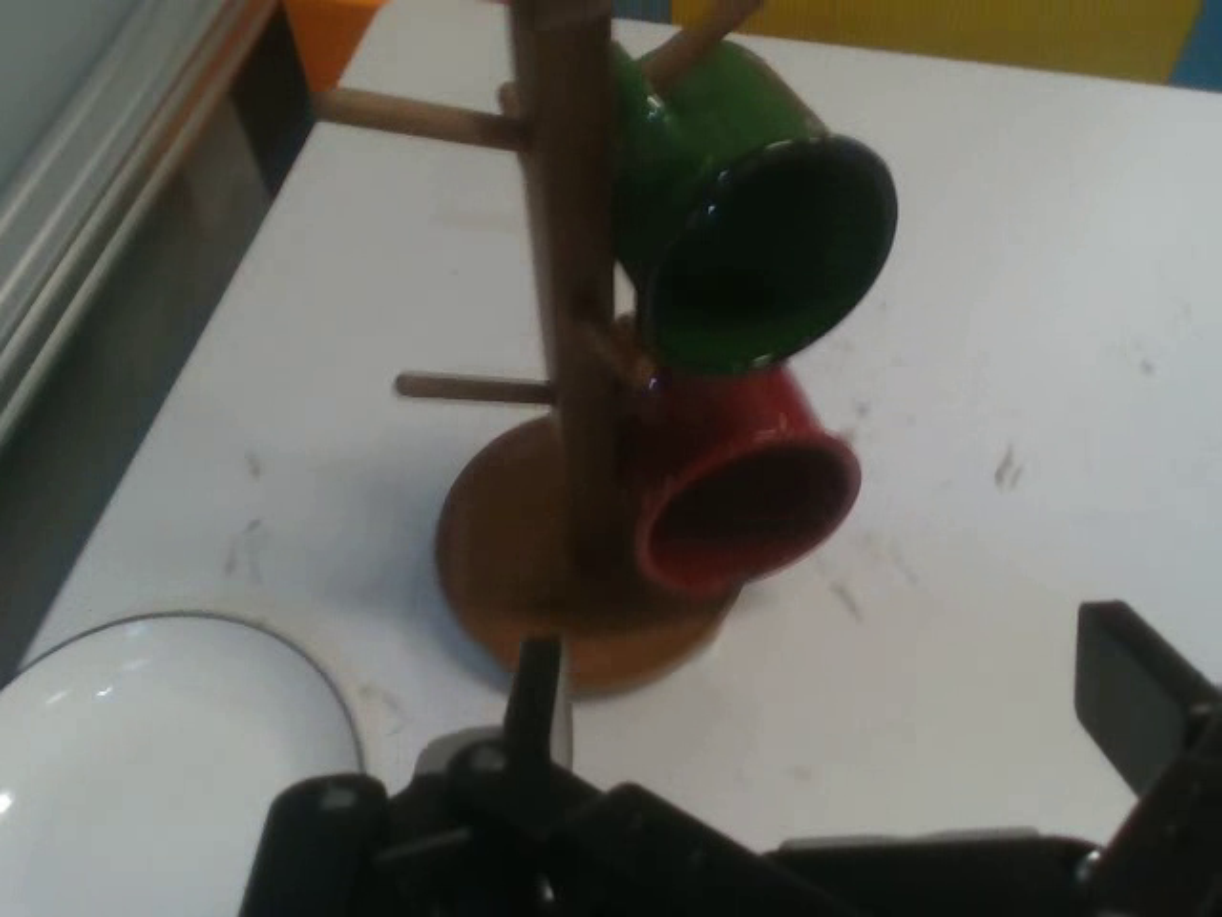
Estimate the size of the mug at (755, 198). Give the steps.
Real span ≈ 10.1 cm
Endpoints: (755, 56), (755, 367)
Span in pixels = 367 − 56 = 311 px
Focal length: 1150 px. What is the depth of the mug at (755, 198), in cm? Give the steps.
Distance from the camera = focal length × real span / span in pixels = 1150 × 10.1 / 311 = 37.3 cm
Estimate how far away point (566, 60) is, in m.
0.315
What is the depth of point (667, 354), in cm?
38.1
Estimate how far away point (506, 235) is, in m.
0.679
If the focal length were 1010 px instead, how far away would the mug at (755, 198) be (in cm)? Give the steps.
Distance from the camera = focal length × real span / span in pixels = 1010 × 10.1 / 311 = 32.8 cm
